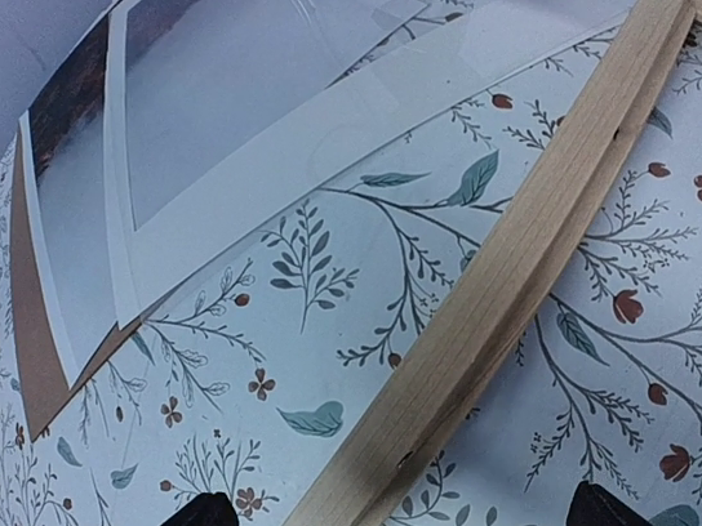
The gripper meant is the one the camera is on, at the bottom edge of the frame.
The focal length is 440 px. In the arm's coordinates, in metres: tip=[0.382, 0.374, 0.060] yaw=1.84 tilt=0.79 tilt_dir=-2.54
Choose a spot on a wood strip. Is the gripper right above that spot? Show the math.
Wood strip: at (449, 366)
Spot straight below the gripper: (444, 488)
Error right in the picture ≈ 0.007 m
Error up in the picture ≈ 0.038 m
Picture right, in the arm's axes = (cos(yaw), sin(yaw)) = (cos(1.84), sin(1.84)) = (-0.266, 0.964)
Picture up, in the arm's axes = (-sin(yaw), cos(yaw)) = (-0.964, -0.266)
Move = error right · picture right + error up · picture up = 0.007 · (-0.266, 0.964) + 0.038 · (-0.964, -0.266) = (-0.038, -0.003) m
Goal = tip + move = (0.382, 0.374) + (-0.038, -0.003) = (0.344, 0.371) m
Length of the move = √((-0.038)² + (-0.003)²) = 0.038 m
Lined up (within 0.02 m)? 0.038 ≥ 0.02, so no
